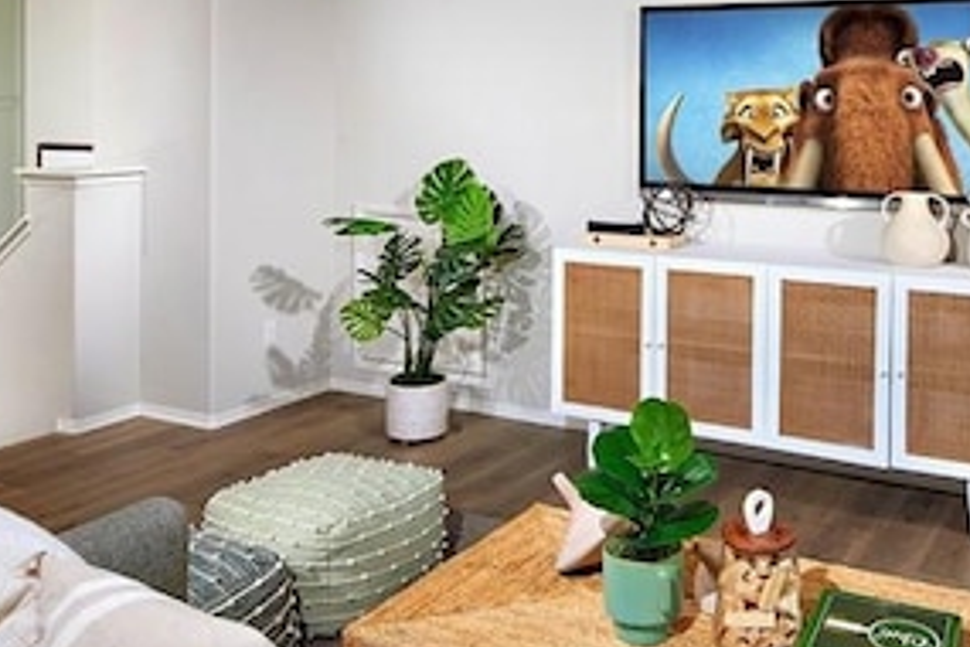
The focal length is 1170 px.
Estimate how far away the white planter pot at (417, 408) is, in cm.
485.2
